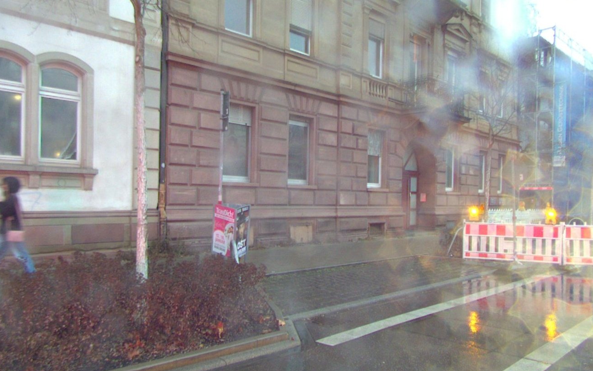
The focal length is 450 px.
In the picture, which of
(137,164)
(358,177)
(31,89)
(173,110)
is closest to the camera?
(31,89)

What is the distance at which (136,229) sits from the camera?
9.30 meters

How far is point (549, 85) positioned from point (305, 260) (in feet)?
79.7

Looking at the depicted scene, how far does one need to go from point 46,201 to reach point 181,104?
3.58 metres

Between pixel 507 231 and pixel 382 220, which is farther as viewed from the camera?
pixel 382 220

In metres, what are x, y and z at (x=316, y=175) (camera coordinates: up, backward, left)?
(0.28, -13.52, -0.56)

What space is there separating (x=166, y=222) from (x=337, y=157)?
6.19m

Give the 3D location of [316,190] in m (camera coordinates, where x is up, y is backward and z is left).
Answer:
(-0.16, -13.44, -0.56)

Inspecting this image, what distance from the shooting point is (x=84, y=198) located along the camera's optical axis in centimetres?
861

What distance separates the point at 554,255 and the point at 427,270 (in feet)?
11.8

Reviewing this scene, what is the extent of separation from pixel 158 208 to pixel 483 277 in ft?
26.8

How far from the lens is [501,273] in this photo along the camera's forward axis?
1134 centimetres

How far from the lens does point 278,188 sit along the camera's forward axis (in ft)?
40.4

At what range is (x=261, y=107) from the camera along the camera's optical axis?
11.9 m

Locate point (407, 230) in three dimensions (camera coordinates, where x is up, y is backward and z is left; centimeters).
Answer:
(-160, -1698, -400)

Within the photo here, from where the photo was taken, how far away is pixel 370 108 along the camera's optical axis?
1529 centimetres

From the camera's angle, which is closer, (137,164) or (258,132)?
(137,164)

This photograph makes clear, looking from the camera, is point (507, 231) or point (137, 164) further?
point (507, 231)

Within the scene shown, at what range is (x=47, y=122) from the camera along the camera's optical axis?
27.1 ft

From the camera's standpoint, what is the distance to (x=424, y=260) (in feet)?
37.6

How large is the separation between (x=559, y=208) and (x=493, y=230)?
1481 centimetres

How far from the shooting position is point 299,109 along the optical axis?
1298cm

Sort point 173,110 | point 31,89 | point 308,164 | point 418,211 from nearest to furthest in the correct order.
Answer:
point 31,89, point 173,110, point 308,164, point 418,211
